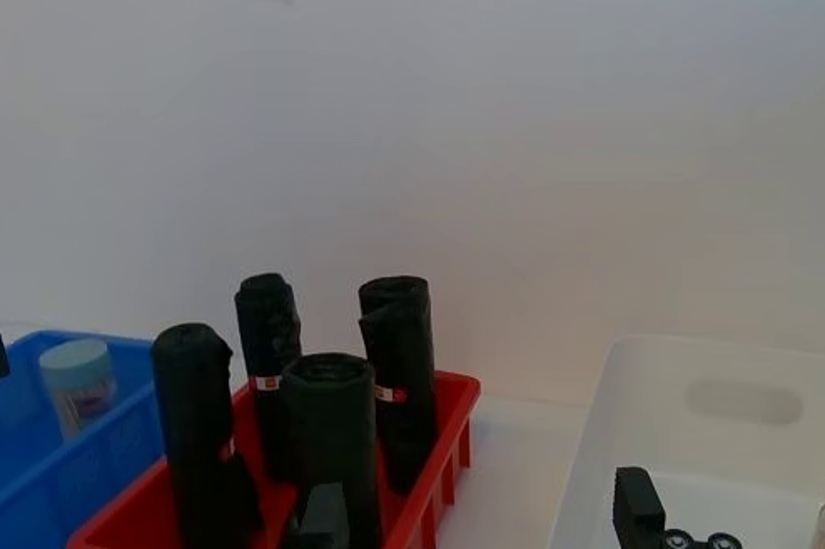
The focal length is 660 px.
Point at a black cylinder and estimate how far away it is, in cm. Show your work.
Location: (328, 389)
Opposite edges: (300, 477), (375, 473)
Apparent size = √((375 − 300)² + (477 − 473)²) = 75 px
Real size ≈ 3.9 cm
Distance from the camera = focal length × real size ÷ apparent size = 660 × 3.9 ÷ 75 = 34.3 cm
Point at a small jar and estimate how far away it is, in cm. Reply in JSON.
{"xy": [75, 369], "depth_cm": 51.3}
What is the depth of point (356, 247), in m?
0.617
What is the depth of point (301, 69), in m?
0.564
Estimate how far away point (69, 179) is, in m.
0.681
